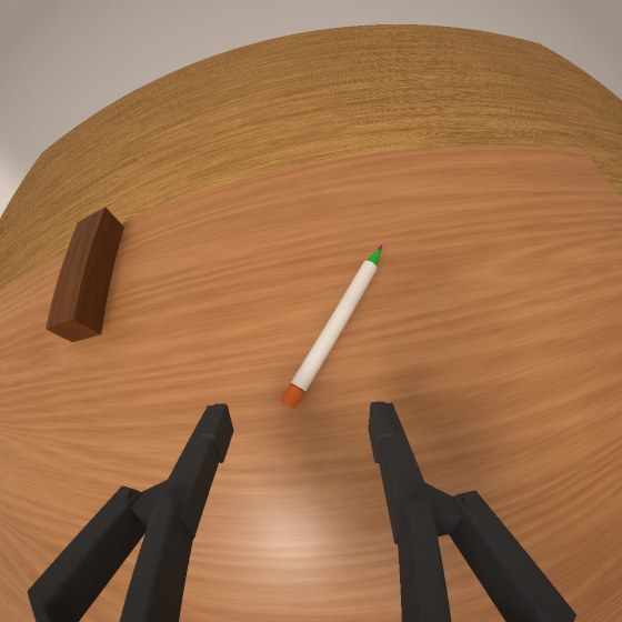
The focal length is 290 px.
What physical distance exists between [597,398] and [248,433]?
258 mm

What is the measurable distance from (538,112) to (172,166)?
2.630 m

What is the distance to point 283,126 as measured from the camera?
1.528 metres

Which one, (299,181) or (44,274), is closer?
(299,181)

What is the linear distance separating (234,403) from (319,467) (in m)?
0.070

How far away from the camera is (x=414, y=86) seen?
1595 millimetres

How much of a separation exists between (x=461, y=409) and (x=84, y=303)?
31.4 cm

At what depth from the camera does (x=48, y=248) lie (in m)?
1.564

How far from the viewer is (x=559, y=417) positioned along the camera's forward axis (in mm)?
143

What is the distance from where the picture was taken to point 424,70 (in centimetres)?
172.4

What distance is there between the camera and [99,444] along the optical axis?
0.613 ft

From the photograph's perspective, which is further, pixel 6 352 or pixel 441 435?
pixel 6 352

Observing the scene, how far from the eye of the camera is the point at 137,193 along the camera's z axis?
59.87 inches

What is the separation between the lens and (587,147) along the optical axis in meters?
1.168

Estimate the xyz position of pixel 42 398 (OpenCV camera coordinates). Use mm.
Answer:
(-292, 95, 215)

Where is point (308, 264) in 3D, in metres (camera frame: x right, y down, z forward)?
(-0.002, -0.035, 0.223)

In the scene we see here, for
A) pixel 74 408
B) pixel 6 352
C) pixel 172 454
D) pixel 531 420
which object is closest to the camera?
pixel 531 420
